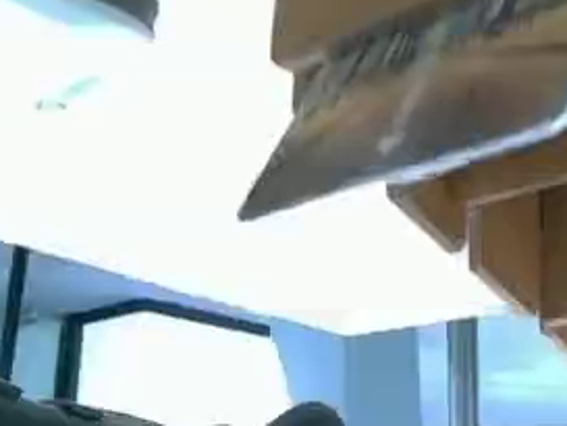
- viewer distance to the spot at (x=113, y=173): 41.9 centimeters.
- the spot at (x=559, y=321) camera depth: 18.3 centimeters.
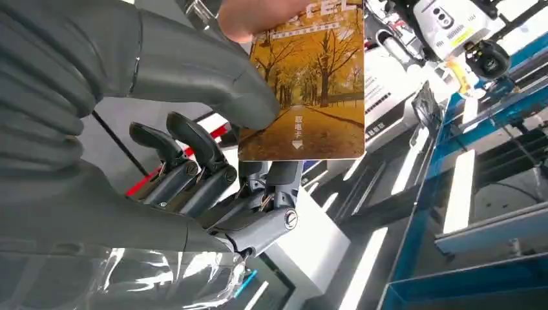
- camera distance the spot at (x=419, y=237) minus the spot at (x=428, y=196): -43.9 centimeters.
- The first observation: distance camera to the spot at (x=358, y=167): 11.2 centimeters.
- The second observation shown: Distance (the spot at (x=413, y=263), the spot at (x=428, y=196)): 96.0 centimeters.
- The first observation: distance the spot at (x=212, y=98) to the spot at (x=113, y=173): 9.5 centimeters.
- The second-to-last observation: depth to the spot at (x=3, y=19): 24.6 centimeters.
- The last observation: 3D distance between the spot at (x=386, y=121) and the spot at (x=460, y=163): 328.7 centimeters.
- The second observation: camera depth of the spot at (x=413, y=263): 241.5 centimeters.
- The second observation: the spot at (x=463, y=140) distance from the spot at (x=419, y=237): 191.4 centimeters.
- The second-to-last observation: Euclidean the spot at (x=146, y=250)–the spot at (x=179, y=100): 19.5 centimeters.
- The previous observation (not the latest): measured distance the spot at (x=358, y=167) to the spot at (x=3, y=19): 16.2 centimeters.
